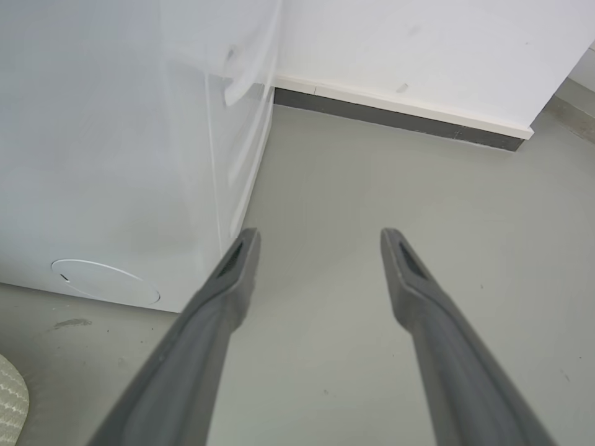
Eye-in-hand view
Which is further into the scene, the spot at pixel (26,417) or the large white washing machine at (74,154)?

spot at pixel (26,417)

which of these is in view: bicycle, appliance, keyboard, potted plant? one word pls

Appliance

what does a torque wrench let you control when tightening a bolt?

The tightening torque

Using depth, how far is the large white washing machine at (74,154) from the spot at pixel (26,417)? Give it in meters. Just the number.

0.31

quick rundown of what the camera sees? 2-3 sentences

A large white appliance with a rounded panel near its base stands on the left, on a plain grey floor. Behind it is a white wall with a dark strip along the bottom, and a cream textured object just pokes in at the lower left. Two grey gripper fingers reach in from the bottom with nothing between them.

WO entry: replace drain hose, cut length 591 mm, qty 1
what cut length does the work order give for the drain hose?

591 mm

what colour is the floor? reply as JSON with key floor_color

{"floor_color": "grey"}

